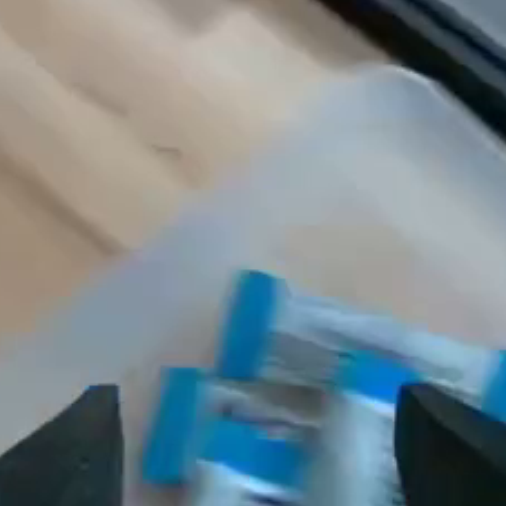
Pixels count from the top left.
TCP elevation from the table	11.1 cm
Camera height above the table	21.8 cm
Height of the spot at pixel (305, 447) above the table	2.0 cm
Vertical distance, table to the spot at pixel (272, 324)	2.5 cm
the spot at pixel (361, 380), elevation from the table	3.6 cm
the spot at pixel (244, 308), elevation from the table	2.5 cm
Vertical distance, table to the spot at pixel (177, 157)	0.0 cm
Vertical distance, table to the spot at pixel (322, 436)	2.5 cm
